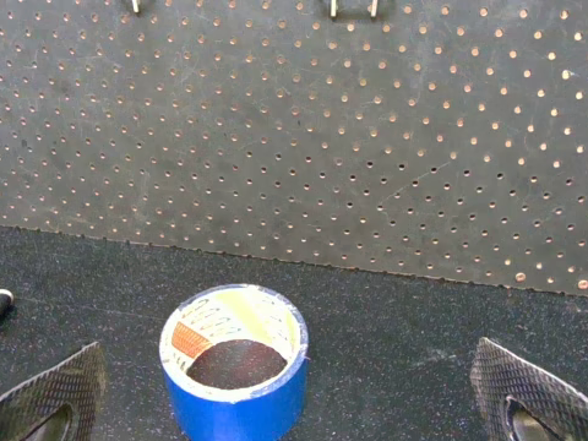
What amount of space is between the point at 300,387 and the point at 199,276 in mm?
171

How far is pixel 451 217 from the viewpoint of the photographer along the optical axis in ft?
1.090

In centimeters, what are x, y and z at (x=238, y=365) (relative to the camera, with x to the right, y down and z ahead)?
(-3.8, 9.9, 27.2)

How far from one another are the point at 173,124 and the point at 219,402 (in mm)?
245

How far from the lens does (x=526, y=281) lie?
339 millimetres

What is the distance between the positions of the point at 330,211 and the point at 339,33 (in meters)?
0.143

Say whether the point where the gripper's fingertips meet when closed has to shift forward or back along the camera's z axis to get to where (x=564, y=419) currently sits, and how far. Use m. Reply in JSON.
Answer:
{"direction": "back", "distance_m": 0.035}

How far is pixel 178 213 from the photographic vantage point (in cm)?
39.2

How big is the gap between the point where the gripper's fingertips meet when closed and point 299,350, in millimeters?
131

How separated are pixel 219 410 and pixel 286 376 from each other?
37 mm

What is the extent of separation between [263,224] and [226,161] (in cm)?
6.8

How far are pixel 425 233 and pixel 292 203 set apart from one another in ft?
0.389

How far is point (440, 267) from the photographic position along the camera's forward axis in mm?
352

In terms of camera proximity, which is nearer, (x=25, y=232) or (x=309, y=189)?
(x=309, y=189)

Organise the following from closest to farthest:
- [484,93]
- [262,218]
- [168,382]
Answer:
[168,382], [484,93], [262,218]

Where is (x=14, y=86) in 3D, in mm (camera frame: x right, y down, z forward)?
(-259, -124, 367)

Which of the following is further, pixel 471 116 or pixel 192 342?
pixel 471 116

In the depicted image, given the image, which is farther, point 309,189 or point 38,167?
point 38,167

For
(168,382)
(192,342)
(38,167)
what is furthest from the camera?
(38,167)

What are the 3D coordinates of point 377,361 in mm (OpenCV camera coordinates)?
(58, 98, 275)

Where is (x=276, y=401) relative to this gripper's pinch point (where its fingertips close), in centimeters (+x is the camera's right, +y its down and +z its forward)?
(-0.9, 6.3, 10.7)

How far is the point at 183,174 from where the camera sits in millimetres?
373

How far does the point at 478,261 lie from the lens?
1.124ft

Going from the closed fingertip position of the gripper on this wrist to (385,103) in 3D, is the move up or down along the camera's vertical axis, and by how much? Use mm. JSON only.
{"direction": "up", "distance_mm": 119}

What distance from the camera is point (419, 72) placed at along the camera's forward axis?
29.1cm

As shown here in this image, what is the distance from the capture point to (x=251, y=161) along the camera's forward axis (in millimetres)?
350

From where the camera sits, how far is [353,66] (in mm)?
298
